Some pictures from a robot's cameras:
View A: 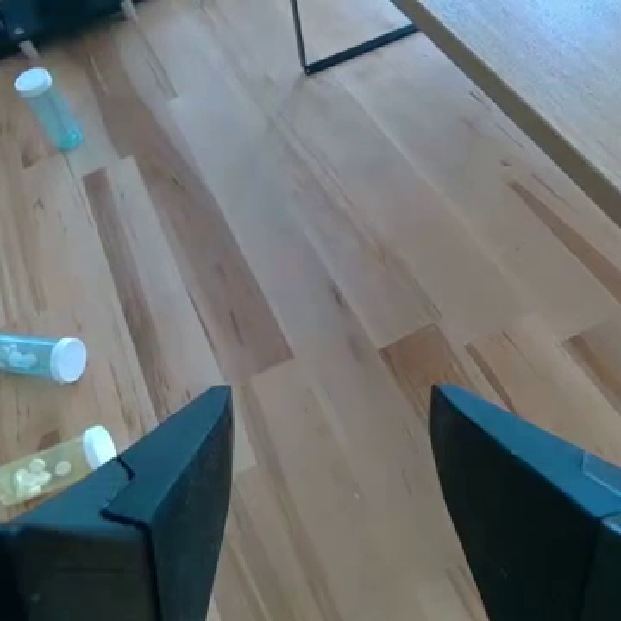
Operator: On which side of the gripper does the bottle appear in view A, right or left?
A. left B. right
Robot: A.
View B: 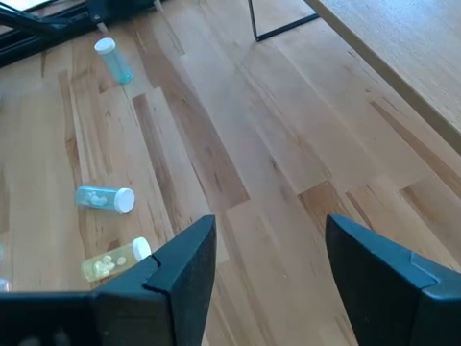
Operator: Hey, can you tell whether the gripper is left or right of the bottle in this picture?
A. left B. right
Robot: B.
